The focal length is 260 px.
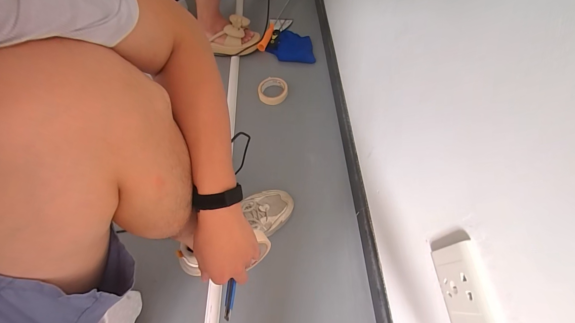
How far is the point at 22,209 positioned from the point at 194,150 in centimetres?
16.7

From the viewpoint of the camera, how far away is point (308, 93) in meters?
0.990

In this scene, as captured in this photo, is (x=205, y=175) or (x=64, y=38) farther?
(x=205, y=175)

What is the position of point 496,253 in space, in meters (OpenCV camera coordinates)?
(0.197, 0.087, 0.246)

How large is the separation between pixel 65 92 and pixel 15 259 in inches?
6.20

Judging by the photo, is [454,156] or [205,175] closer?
[205,175]

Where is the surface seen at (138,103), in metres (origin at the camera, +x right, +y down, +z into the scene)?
(-0.127, -0.049, 0.222)

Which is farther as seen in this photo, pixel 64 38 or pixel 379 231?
pixel 379 231

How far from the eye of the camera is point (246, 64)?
978 millimetres

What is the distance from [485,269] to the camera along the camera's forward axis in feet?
0.831

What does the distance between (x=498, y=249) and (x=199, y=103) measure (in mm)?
349

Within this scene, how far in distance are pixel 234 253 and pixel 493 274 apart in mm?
302

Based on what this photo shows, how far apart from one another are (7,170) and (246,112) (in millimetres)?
958

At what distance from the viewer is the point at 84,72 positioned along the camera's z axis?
19.0cm

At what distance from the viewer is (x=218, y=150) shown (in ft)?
1.113

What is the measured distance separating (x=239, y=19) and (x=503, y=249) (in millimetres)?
961

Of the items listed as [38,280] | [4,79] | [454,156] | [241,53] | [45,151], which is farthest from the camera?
[241,53]

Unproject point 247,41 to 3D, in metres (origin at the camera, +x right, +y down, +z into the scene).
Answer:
(-0.142, -0.430, 0.932)

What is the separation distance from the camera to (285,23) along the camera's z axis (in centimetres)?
107.7

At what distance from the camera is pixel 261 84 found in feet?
2.852

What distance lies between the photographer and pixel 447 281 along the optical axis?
0.995 feet

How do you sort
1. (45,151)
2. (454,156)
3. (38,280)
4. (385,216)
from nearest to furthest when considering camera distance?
(45,151), (38,280), (454,156), (385,216)

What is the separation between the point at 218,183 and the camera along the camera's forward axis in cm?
34.8
